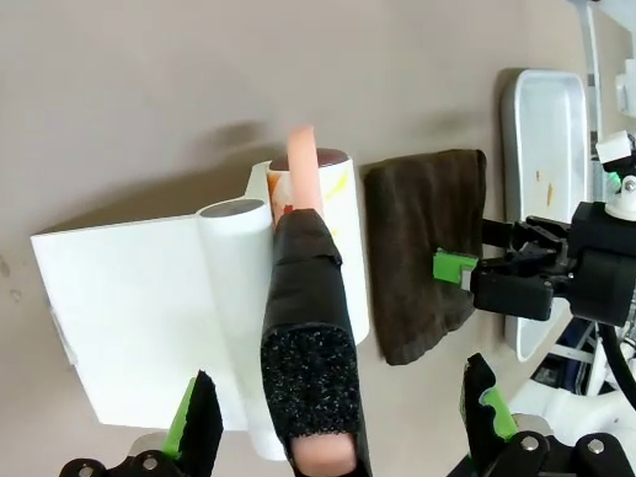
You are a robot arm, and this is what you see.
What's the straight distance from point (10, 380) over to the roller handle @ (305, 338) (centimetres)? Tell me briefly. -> Somewhere around 17 centimeters.
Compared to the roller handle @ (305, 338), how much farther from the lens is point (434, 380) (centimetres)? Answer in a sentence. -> The gap is 33 centimeters.
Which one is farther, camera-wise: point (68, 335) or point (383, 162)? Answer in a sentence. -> It's point (383, 162).
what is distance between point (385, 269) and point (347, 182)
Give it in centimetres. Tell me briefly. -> roughly 13 centimeters
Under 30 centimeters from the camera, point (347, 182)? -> Yes.
